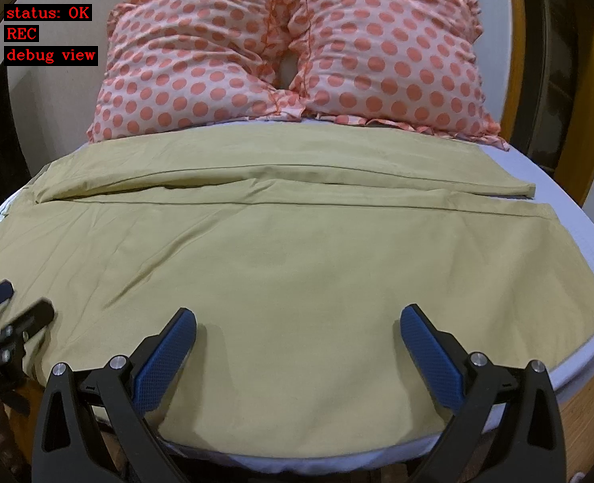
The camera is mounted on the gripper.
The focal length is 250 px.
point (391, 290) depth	12.7 cm
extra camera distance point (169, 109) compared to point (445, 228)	19.6 cm
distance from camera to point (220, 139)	30.6 cm
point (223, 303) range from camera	12.4 cm
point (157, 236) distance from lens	16.4 cm
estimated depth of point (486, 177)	23.5 cm
